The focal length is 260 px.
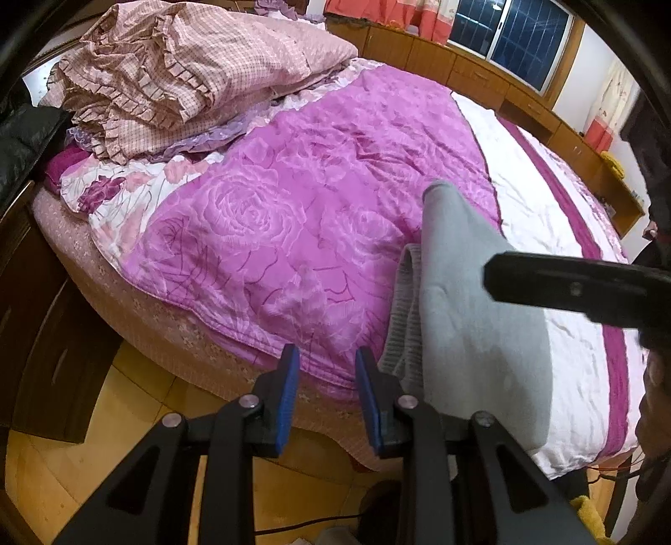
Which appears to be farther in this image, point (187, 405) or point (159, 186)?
point (187, 405)

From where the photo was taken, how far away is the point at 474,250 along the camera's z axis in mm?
166

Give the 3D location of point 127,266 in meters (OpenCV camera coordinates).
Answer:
(-0.172, -0.018, 0.176)

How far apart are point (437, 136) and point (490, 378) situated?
20.67 inches

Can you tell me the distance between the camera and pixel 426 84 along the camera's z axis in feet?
2.873

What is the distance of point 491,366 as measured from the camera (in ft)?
0.359

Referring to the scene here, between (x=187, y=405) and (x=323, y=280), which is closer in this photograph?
(x=323, y=280)

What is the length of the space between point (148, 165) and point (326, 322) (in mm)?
300

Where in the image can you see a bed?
(545, 235)

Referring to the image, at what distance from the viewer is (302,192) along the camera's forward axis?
9.94 inches

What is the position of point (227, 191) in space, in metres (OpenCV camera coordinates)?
(-0.085, -0.083, 0.202)

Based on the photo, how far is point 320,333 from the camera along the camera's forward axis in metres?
0.172

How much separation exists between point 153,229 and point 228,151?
0.428 ft

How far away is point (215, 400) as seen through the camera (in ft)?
1.751

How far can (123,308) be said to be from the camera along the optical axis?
22.5cm

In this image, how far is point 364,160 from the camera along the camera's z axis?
32.5 cm

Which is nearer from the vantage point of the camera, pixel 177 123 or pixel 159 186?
pixel 159 186

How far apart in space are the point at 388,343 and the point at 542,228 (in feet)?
1.446
